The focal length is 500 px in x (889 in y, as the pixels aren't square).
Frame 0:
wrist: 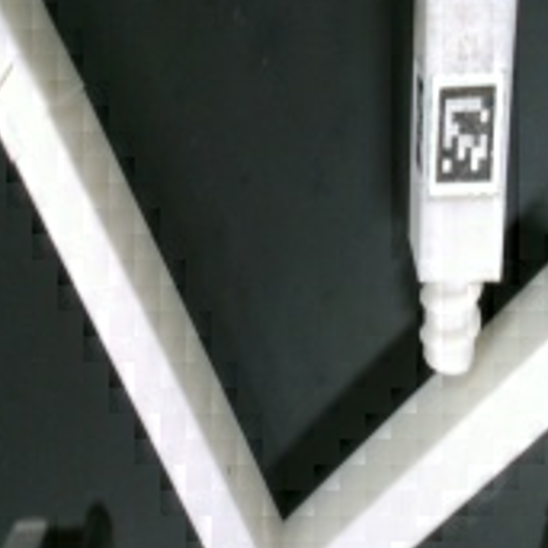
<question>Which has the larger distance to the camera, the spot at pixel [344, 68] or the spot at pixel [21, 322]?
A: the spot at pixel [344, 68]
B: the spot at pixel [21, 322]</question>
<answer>B: the spot at pixel [21, 322]</answer>
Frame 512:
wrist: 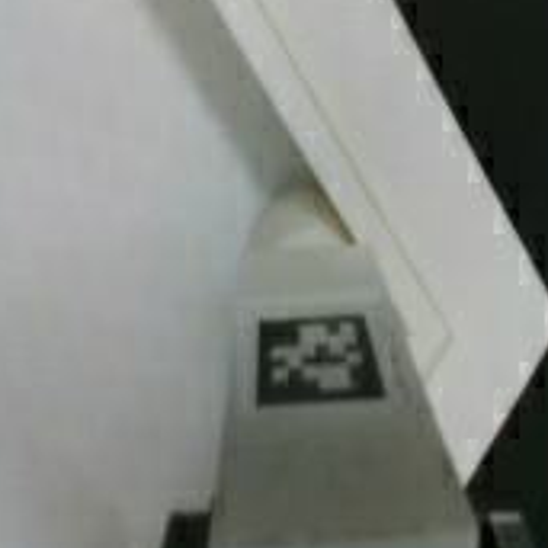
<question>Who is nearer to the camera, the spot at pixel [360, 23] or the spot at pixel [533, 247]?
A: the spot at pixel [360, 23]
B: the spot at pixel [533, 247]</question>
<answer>A: the spot at pixel [360, 23]</answer>
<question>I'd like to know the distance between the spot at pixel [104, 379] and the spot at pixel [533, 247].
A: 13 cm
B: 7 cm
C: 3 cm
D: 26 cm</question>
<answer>A: 13 cm</answer>
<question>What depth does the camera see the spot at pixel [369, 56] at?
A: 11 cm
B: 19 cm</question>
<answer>A: 11 cm</answer>
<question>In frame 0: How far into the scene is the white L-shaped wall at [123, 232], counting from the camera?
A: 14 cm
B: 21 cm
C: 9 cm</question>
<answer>B: 21 cm</answer>
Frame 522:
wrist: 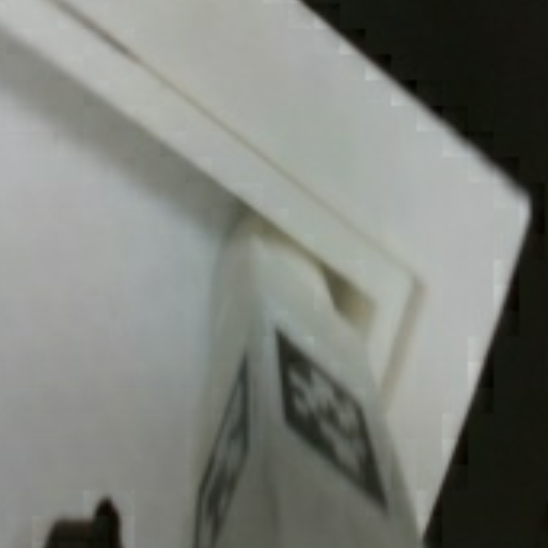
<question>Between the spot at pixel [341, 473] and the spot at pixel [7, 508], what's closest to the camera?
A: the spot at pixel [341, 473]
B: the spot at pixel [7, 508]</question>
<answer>A: the spot at pixel [341, 473]</answer>
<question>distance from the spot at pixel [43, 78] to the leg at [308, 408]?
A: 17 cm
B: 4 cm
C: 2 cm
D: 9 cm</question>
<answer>D: 9 cm</answer>
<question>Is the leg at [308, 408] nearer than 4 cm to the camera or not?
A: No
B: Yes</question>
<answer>A: No</answer>
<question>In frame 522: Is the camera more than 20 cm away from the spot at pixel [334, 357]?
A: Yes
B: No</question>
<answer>B: No</answer>
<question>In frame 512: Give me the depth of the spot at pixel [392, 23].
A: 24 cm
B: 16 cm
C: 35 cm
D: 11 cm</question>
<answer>D: 11 cm</answer>
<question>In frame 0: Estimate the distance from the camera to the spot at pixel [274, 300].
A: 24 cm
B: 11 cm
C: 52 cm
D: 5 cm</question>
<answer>A: 24 cm</answer>
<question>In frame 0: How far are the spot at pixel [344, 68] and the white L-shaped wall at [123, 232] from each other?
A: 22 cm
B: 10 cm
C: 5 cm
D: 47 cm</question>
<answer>B: 10 cm</answer>
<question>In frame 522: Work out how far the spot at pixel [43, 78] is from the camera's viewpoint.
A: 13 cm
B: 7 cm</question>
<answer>A: 13 cm</answer>
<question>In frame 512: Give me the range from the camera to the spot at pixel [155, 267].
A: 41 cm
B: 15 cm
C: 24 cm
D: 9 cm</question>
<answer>B: 15 cm</answer>
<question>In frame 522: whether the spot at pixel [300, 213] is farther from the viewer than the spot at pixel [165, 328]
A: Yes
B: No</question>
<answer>B: No</answer>
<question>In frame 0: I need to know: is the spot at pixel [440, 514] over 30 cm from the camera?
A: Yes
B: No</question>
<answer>B: No</answer>
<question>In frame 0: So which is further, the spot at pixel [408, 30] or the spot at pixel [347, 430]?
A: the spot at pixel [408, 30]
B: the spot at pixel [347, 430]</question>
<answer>B: the spot at pixel [347, 430]</answer>
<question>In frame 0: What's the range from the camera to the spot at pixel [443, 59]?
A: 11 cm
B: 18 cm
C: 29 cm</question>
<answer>B: 18 cm</answer>
